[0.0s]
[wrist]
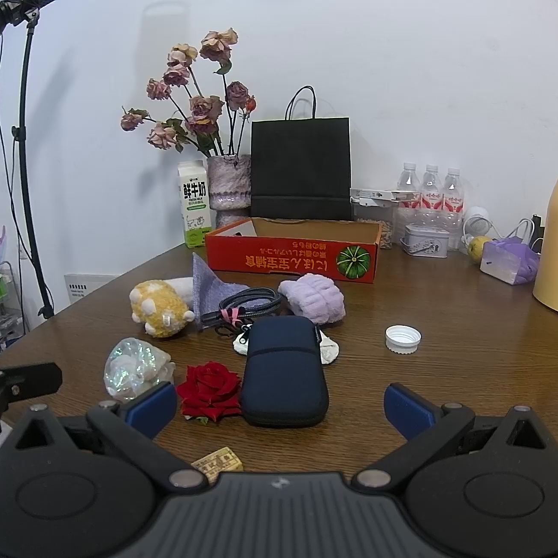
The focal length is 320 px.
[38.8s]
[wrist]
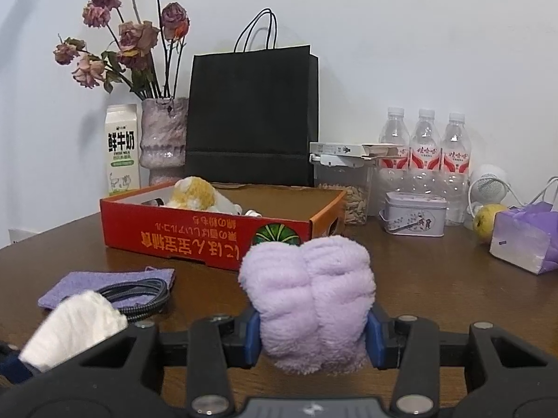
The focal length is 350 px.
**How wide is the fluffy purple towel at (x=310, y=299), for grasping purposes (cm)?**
roughly 4.4cm

